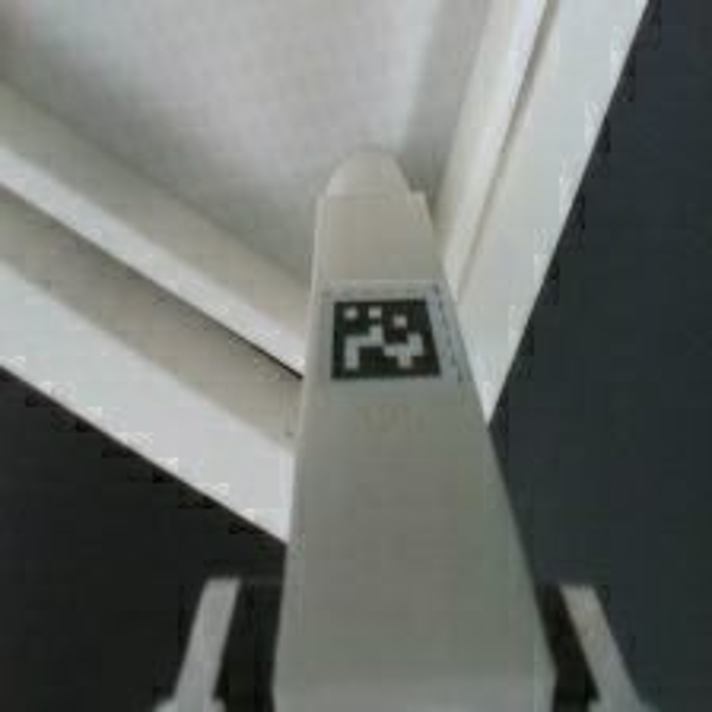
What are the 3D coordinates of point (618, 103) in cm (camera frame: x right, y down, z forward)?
(8.6, -4.7, 16.9)

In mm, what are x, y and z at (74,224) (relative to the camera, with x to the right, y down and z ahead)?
(-91, -23, 160)

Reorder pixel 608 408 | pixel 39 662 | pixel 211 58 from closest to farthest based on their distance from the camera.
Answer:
pixel 211 58
pixel 608 408
pixel 39 662

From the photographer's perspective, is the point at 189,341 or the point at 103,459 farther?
the point at 103,459

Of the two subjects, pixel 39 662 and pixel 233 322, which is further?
pixel 39 662

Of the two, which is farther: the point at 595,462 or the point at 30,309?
the point at 595,462

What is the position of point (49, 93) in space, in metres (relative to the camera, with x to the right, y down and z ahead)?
(-0.101, -0.047, 0.163)

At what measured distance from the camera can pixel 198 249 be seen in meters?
0.167

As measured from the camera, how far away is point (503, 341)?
0.524 feet

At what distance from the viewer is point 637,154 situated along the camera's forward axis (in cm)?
17.4

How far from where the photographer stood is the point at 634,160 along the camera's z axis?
0.573 ft

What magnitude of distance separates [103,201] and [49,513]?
0.306 feet

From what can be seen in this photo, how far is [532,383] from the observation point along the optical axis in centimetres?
19.6

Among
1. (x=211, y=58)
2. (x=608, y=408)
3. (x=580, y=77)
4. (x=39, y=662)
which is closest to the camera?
(x=580, y=77)

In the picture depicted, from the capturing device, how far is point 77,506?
0.208 metres

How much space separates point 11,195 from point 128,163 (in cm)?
3.7

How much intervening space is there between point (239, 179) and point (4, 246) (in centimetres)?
7.1

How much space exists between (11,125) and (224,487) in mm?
93

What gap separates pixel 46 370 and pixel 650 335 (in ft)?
0.694

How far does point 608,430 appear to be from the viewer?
0.666ft

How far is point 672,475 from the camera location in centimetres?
21.0

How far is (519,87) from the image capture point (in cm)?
14.3

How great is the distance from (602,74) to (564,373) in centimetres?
7.5
